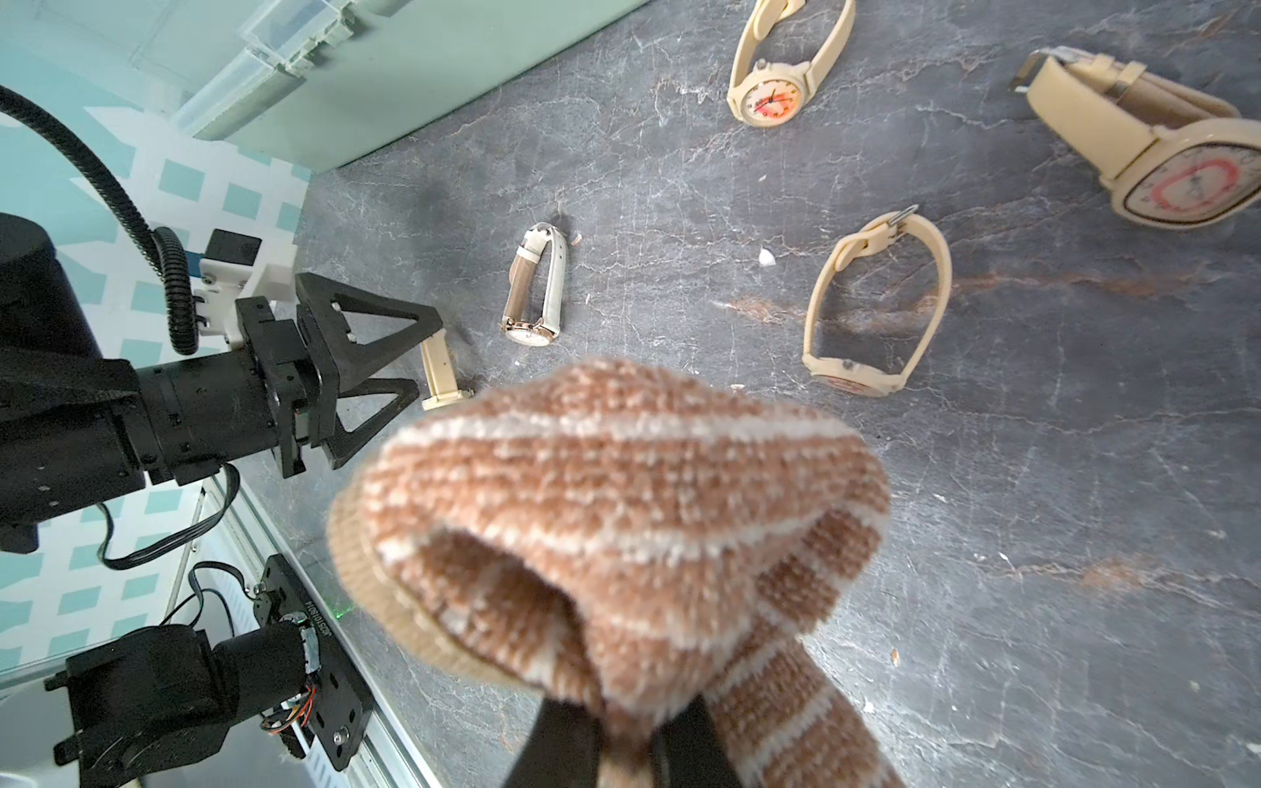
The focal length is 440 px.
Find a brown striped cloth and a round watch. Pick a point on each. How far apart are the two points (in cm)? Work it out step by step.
Brown striped cloth: at (588, 480), depth ≈ 6.4 cm
Round watch: at (768, 94), depth ≈ 22.6 cm
Gap across the image ≈ 17.1 cm
Depth gap = 22.6 - 6.4 = 16.2 cm
Distance = √(gap across the image² + depth gap²) = √(17.1² + 16.2²) = 23.6 cm
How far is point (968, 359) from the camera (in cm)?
19.9
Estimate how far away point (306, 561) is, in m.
0.517
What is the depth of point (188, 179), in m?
0.473
